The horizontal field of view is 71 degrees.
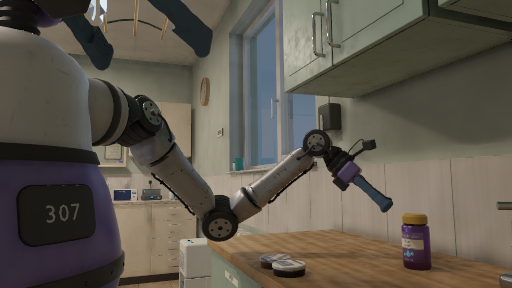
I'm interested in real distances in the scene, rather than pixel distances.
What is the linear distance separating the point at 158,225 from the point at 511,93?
11.660ft

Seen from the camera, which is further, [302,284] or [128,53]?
[128,53]

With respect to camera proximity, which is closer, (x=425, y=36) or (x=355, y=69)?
(x=425, y=36)

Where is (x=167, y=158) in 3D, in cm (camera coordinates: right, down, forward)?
(-20.0, 3.3, 80.8)

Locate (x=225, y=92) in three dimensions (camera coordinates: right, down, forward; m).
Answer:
(-0.262, -0.442, 3.062)

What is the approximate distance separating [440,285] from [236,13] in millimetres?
2558

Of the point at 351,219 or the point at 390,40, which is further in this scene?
the point at 351,219

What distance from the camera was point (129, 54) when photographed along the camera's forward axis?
418.0cm

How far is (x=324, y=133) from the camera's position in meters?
0.86

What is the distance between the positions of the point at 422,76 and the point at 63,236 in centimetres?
97.5

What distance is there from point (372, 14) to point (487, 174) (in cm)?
46.0

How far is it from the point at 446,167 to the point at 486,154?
0.12m

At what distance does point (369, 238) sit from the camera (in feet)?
3.93

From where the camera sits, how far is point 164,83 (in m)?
4.47

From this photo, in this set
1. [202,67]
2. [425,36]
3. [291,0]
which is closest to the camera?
[425,36]

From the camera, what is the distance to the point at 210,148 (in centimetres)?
354.1

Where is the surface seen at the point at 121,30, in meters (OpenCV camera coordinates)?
(-1.326, -1.119, 3.519)

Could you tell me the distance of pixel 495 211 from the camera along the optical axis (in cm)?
81.7

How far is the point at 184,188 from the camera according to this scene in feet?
2.80

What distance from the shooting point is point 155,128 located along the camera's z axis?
77.8 centimetres

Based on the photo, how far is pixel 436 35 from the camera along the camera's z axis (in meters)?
0.76

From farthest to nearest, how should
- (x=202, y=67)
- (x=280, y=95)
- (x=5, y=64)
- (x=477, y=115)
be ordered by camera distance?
(x=202, y=67)
(x=280, y=95)
(x=477, y=115)
(x=5, y=64)

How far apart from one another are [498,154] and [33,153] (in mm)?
918
